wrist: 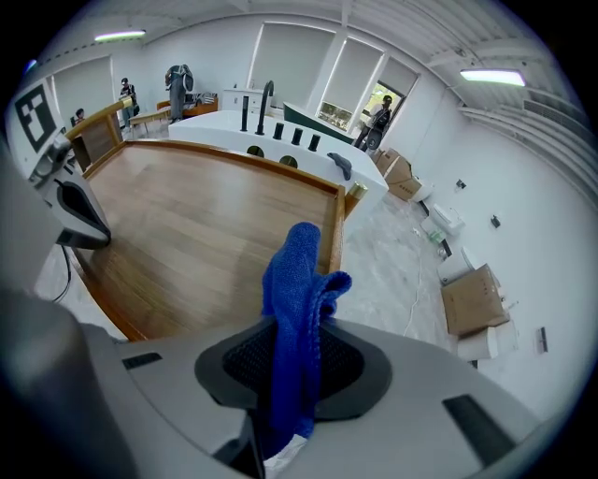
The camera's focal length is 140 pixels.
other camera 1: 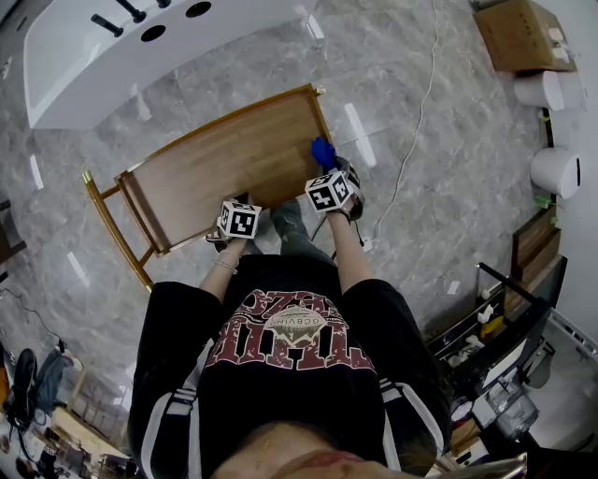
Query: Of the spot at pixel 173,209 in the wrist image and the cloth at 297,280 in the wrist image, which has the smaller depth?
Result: the cloth at 297,280 in the wrist image
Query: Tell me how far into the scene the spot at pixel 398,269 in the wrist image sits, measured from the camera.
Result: 117.5 centimeters
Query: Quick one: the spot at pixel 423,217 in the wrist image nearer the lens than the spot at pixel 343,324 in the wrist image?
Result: no
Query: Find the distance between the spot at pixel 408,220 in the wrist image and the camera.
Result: 187.8 centimeters
